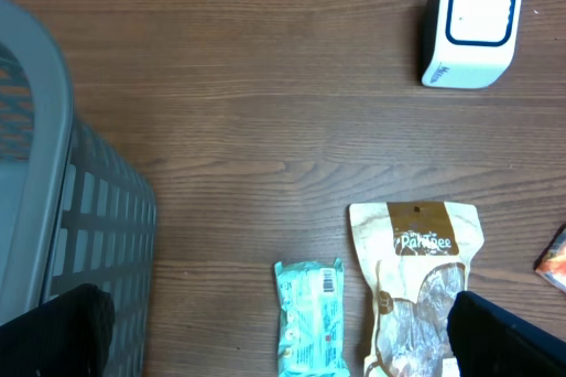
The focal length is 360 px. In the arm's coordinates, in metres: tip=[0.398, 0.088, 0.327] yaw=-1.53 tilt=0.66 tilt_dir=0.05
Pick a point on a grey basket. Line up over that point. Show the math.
Grey basket: at (40, 205)
Where the gripper would land: (277, 265)
Gap right in the picture ≈ -0.088 m
Gap up in the picture ≈ 0.031 m
Picture right, in the arm's axes = (cos(yaw), sin(yaw)) = (cos(-1.53), sin(-1.53)) = (0.041, -0.999)
Picture up, in the arm's axes = (-sin(yaw), cos(yaw)) = (0.999, 0.041)
Move = gap right × picture right + gap up × picture up = -0.088 × (0.041, -0.999) + 0.031 × (0.999, 0.041) = (0.027, 0.089) m
New position = tip + move = (0.398, 0.088) + (0.027, 0.089) = (0.425, 0.177) m
Length of the move = √(0.027² + 0.089²) = 0.093 m
Lined up already (within 0.02 m)? 0.093 ≥ 0.02, so no
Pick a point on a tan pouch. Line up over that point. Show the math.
Tan pouch: at (420, 238)
Where the gripper would land: (277, 265)
Gap right in the picture ≈ 0.154 m
Gap up in the picture ≈ 0.032 m
Picture right, in the arm's axes = (cos(yaw), sin(yaw)) = (cos(-1.53), sin(-1.53)) = (0.041, -0.999)
Picture up, in the arm's axes = (-sin(yaw), cos(yaw)) = (0.999, 0.041)
Move = gap right × picture right + gap up × picture up = 0.154 × (0.041, -0.999) + 0.032 × (0.999, 0.041) = (0.038, -0.153) m
New position = tip + move = (0.398, 0.088) + (0.038, -0.153) = (0.436, -0.065) m
Length of the move = √(0.038² + (-0.153)²) = 0.158 m
Lined up already (within 0.02 m)? 0.158 ≥ 0.02, so no
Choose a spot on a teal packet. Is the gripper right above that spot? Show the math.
Teal packet: at (309, 281)
Where the gripper would land: (277, 265)
Gap right in the picture ≈ 0.035 m
Gap up in the picture ≈ -0.015 m
Picture right, in the arm's axes = (cos(yaw), sin(yaw)) = (cos(-1.53), sin(-1.53)) = (0.041, -0.999)
Picture up, in the arm's axes = (-sin(yaw), cos(yaw)) = (0.999, 0.041)
Move = gap right × picture right + gap up × picture up = 0.035 × (0.041, -0.999) + (-0.015) × (0.999, 0.041) = (-0.014, -0.036) m
New position = tip + move = (0.398, 0.088) + (-0.014, -0.036) = (0.384, 0.052) m
Length of the move = √((-0.014)² + (-0.036)²) = 0.039 m
Lined up (within 0.02 m)? 0.039 ≥ 0.02, so no
